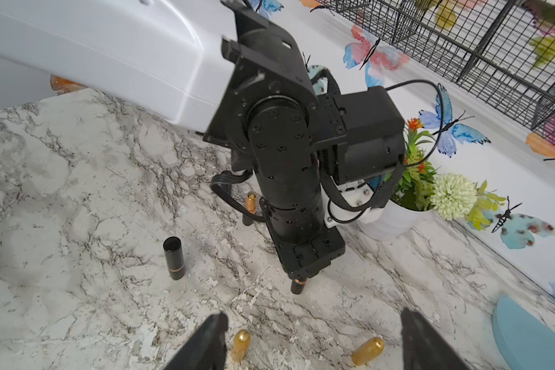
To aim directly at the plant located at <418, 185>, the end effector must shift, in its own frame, down.
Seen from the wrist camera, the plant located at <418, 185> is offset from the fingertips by 17.0 cm to the right.
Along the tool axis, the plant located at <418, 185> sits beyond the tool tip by 31.5 cm.
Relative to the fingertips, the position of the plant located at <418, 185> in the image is higher.
